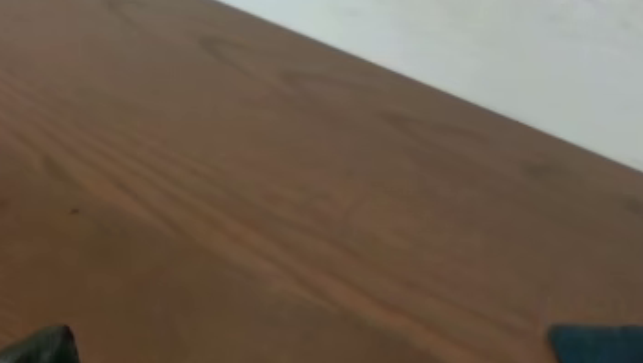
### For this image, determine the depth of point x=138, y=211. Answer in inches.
Approx. 14.3 in.

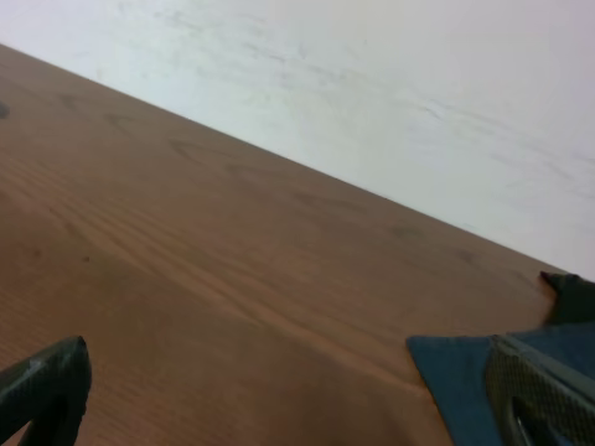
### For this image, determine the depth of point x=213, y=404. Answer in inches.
Approx. 10.3 in.

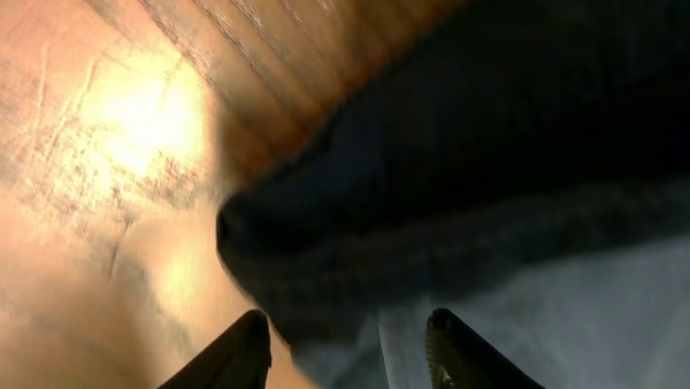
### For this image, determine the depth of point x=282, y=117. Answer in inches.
Approx. 3.6 in.

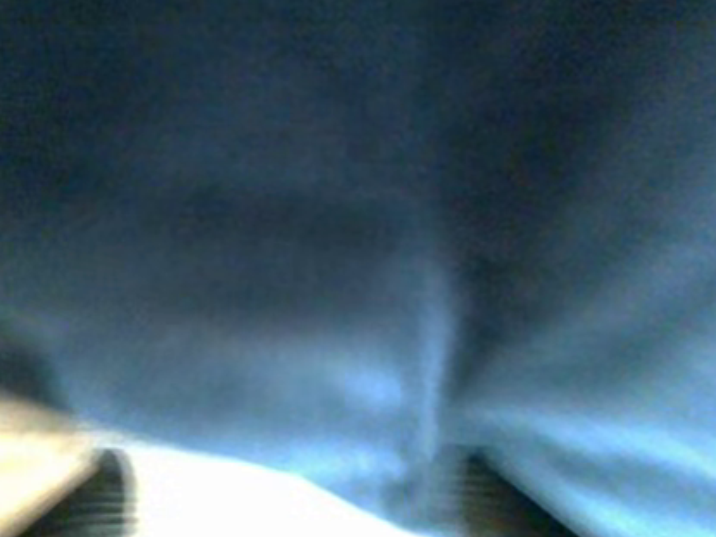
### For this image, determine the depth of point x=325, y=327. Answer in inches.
Approx. 4.5 in.

